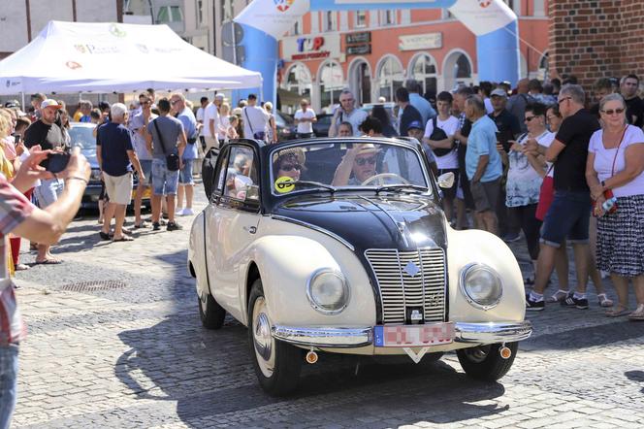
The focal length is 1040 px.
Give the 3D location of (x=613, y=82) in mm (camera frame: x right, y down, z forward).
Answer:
(3566, -1608, 12781)

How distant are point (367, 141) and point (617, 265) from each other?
2584mm

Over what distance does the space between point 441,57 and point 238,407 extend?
45.2m

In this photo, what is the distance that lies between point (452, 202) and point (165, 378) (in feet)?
23.2

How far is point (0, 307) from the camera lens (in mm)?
3818

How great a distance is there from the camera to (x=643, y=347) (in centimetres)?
762

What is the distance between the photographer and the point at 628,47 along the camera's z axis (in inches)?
601

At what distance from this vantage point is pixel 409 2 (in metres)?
24.3

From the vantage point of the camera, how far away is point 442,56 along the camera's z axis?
50.1m

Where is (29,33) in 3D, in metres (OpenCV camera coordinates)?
(-14.04, -8.68, 50.16)

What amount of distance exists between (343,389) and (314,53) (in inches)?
2067

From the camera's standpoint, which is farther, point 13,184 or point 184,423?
point 184,423

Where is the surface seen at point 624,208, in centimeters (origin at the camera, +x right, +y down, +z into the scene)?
(252, -5, 872)

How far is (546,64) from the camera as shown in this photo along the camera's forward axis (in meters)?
44.6

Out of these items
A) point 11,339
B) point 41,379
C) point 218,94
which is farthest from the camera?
point 218,94

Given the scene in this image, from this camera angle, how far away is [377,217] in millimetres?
6660

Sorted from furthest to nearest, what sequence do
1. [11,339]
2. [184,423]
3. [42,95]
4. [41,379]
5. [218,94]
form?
1. [218,94]
2. [42,95]
3. [41,379]
4. [184,423]
5. [11,339]

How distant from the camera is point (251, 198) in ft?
25.0

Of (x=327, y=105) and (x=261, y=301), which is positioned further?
(x=327, y=105)

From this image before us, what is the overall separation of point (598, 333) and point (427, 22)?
4411cm

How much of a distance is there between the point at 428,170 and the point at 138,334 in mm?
2801

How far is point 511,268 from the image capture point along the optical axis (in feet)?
21.5

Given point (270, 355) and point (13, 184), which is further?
point (270, 355)
